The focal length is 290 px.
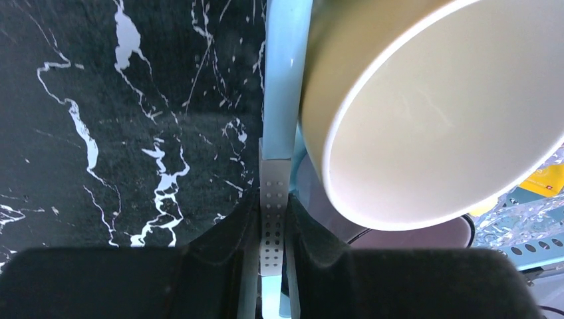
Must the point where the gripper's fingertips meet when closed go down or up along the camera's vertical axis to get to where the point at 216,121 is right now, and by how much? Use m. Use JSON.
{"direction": "up", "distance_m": 0.043}

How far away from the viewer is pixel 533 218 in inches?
15.26

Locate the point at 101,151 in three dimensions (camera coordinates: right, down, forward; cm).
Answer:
(-10.8, -0.7, 17.6)

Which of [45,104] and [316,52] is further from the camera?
[45,104]

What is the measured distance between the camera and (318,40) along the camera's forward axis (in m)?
0.084

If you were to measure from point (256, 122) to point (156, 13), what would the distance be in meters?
0.081

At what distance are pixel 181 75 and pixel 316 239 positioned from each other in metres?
0.120

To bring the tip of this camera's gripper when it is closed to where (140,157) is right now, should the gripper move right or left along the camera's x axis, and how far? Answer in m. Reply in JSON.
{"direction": "left", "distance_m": 0.086}

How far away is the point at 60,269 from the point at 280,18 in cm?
7.3

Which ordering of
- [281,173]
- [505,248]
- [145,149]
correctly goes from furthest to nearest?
1. [505,248]
2. [145,149]
3. [281,173]

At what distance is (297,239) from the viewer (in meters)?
0.084

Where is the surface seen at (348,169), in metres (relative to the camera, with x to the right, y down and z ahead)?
(0.026, 0.003, 0.104)

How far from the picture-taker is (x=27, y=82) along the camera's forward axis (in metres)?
0.143

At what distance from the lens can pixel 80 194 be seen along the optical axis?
19.3 centimetres

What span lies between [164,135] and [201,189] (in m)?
0.053

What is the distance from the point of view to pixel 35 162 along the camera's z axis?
17.1 centimetres

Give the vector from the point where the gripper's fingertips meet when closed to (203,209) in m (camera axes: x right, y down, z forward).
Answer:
(-0.056, 0.020, 0.078)

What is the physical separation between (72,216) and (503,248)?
0.560 m

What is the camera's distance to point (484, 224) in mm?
367

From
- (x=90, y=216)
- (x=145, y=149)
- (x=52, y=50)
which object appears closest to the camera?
(x=52, y=50)

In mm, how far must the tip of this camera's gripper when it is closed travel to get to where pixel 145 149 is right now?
91

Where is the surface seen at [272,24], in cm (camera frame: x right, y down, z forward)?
(-0.1, -3.8, 7.8)

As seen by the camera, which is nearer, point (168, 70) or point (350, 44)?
point (350, 44)

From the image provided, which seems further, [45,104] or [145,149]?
[145,149]

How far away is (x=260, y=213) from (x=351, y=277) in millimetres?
89

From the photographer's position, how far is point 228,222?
0.323 ft

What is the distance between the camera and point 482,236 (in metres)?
0.394
